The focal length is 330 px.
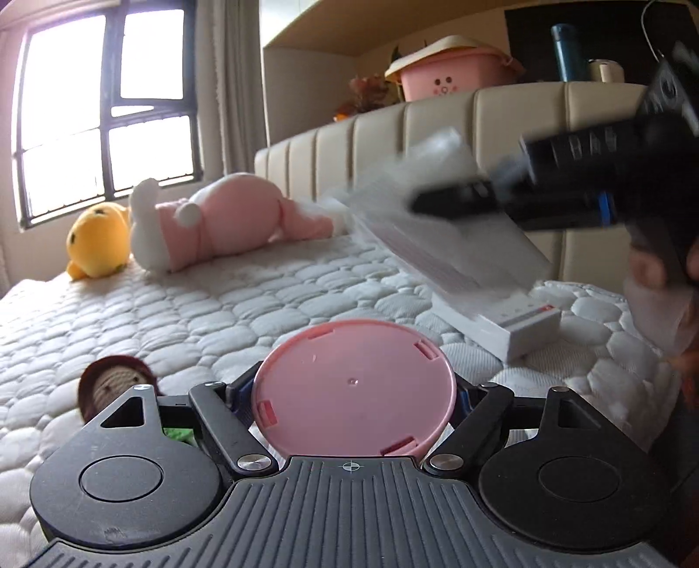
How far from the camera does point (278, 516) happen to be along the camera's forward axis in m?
0.044

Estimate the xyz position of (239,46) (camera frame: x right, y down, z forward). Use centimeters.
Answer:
(-75.8, -165.5, 169.8)

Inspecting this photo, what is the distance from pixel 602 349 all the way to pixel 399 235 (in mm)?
271

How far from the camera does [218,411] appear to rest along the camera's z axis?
3.20 inches

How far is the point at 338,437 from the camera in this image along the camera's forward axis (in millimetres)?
95

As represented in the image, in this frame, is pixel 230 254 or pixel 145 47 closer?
pixel 230 254

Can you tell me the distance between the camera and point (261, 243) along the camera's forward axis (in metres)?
0.813

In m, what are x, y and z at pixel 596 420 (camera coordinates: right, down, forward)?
(0.068, 0.037, 0.065)

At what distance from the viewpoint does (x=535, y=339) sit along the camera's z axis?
0.272m

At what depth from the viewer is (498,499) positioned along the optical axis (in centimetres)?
4.6

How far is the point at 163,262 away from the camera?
2.168 ft

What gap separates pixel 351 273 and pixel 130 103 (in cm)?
195.1

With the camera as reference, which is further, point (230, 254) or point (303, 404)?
point (230, 254)

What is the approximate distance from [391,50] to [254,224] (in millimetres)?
1242

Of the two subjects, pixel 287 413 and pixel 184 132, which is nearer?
pixel 287 413

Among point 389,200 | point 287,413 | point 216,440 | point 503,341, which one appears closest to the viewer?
point 216,440

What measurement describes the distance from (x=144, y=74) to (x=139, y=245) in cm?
181.2

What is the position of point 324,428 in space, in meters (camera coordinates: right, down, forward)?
(-0.008, 0.045, 0.099)

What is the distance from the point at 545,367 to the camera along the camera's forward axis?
25.3 centimetres

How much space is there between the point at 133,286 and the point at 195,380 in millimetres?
489

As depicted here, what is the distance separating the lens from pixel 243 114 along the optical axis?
186.0 centimetres

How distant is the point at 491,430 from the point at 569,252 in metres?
0.499

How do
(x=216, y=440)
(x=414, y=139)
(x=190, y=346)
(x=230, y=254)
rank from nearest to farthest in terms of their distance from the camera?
(x=216, y=440)
(x=190, y=346)
(x=414, y=139)
(x=230, y=254)
